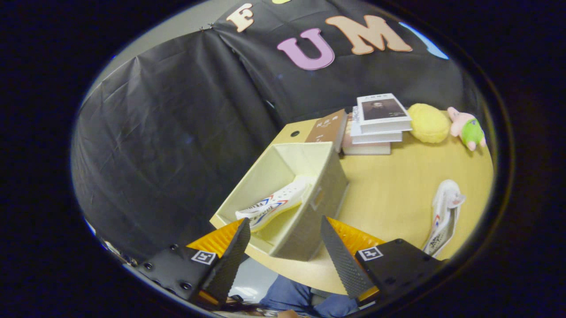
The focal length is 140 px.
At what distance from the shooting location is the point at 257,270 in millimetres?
1106

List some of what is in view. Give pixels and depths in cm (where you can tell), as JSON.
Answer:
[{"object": "table", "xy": [389, 194], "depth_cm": 30.0}, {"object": "yellow toy", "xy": [428, 123]}, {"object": "box", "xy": [325, 185], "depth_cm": 26.7}, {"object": "pink toy", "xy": [467, 128]}]

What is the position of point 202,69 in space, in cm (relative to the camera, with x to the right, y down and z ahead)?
(-58.3, -75.8, 65.0)

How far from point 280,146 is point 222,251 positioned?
1.199 ft

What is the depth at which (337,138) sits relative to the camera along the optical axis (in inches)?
18.82

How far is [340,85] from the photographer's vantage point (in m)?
0.722

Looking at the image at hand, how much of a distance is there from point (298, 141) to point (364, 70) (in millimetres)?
618

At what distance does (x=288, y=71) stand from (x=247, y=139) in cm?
62.0

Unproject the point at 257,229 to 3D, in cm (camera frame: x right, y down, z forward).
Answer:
(-7.2, 18.4, 32.0)

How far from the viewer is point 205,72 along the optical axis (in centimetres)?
67.5

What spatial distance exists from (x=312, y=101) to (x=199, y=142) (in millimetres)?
796

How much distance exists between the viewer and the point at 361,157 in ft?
1.460

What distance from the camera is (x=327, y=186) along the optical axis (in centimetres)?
27.6

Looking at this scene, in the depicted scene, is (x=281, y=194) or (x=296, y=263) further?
(x=281, y=194)

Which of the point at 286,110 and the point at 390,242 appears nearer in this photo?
the point at 390,242

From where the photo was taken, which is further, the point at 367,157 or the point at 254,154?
the point at 254,154

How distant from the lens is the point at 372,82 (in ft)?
1.924

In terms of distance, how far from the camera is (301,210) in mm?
209
